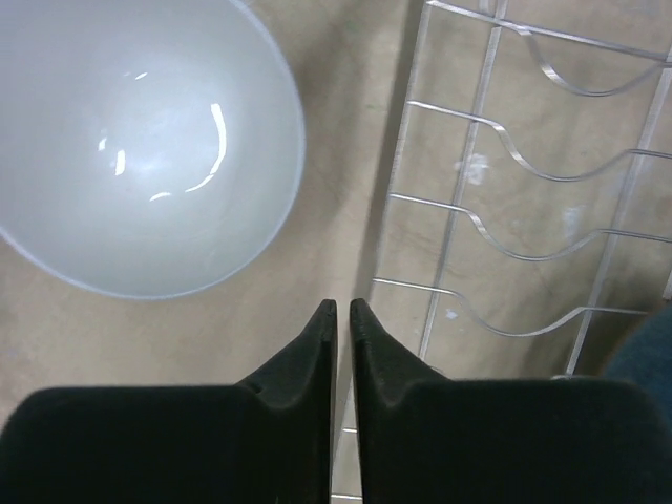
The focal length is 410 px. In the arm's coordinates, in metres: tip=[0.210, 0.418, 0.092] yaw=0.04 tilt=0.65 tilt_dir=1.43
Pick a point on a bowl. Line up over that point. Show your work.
Bowl: pixel (152, 135)
Going straight down, the gripper lands at: (322, 250)
Gap right in the image ≈ -0.076 m
Gap up in the image ≈ 0.061 m
Image right, in the arm's axes = (cos(yaw), sin(yaw)) = (cos(0.04), sin(0.04)) = (0.999, 0.040)
Image up, in the arm's axes = (-sin(yaw), cos(yaw)) = (-0.040, 0.999)
Move = gap right × image right + gap up × image up = -0.076 × (0.999, 0.040) + 0.061 × (-0.040, 0.999) = (-0.078, 0.058) m
Goal = tip + move = (0.210, 0.418) + (-0.078, 0.058) = (0.132, 0.476) m
Distance to move = √((-0.078)² + 0.058²) = 0.097 m
Lined up to begin with (within 0.02 m)? 0.097 ≥ 0.02, so no
